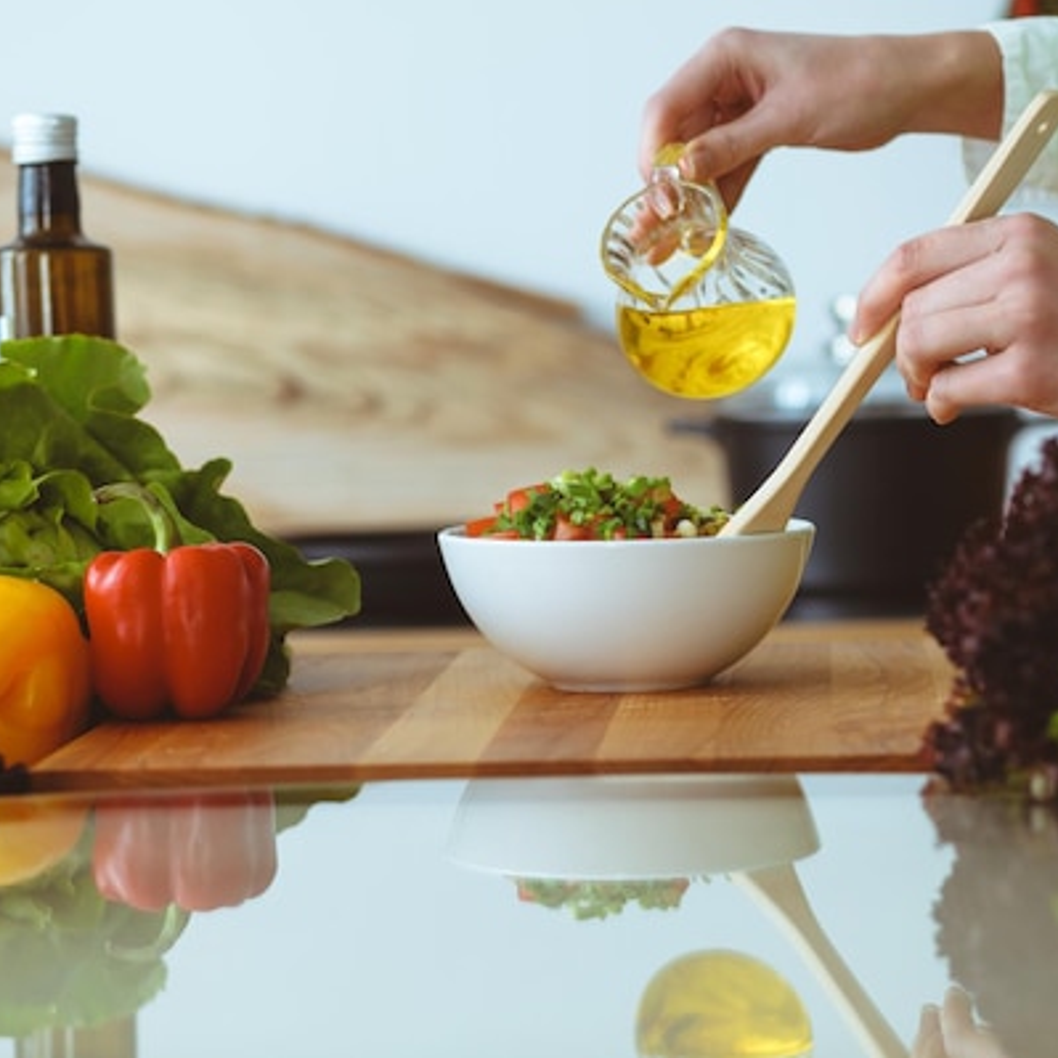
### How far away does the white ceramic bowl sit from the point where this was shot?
~5.2 ft.

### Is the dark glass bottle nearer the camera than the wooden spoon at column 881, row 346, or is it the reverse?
The wooden spoon.

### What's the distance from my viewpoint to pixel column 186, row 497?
~5.6 ft.

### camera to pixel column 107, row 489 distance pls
~5.4 ft.

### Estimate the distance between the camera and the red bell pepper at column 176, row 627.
~5.1 ft.

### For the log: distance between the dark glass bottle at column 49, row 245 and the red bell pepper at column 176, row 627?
~1.1 ft.

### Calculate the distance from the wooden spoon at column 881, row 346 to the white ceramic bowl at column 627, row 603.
~0.5 ft.

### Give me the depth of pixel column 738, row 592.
~5.2 ft.

